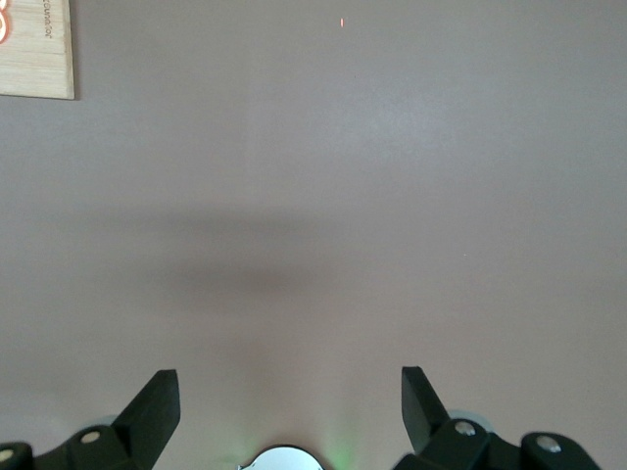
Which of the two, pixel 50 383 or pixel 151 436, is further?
pixel 50 383

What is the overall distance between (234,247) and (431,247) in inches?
12.96

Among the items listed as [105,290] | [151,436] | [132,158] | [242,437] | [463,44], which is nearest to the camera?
[151,436]

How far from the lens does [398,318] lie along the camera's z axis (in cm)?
65.5

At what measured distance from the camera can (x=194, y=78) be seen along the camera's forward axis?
590 mm

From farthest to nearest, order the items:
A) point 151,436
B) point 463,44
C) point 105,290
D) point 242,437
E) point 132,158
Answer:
1. point 242,437
2. point 105,290
3. point 132,158
4. point 463,44
5. point 151,436

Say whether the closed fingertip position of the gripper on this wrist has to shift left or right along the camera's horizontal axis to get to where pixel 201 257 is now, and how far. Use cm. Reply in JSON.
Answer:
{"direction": "left", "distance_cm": 18.5}

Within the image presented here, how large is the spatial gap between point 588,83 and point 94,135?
2.557ft

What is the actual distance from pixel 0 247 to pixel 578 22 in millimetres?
1000

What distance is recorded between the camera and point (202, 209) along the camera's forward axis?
2.066ft

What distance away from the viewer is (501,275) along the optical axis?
634 mm

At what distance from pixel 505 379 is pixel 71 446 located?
0.724 meters

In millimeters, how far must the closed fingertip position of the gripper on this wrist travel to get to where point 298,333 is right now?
516

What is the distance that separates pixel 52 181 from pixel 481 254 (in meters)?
0.727

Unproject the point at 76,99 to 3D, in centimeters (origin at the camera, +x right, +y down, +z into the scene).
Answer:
(-38.3, -22.0, 60.2)

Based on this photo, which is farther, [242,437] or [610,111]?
[242,437]

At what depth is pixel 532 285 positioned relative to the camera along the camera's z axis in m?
0.635

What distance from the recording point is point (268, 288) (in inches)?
25.70

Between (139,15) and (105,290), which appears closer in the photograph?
(139,15)

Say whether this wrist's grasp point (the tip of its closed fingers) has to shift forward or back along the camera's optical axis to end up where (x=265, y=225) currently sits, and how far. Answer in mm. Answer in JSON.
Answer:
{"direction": "forward", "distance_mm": 468}

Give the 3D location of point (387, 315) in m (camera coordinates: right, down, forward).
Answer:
(0.123, 0.137, 0.655)

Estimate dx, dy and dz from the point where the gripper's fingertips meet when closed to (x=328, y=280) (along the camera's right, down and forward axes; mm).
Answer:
(32, 15, 483)

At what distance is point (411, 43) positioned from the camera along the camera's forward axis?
570 millimetres

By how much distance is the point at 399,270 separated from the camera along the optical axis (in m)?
0.639

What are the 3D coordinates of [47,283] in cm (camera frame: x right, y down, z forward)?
(-47.5, 8.3, 66.4)

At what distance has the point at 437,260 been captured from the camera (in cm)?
63.3

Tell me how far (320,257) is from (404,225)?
147mm
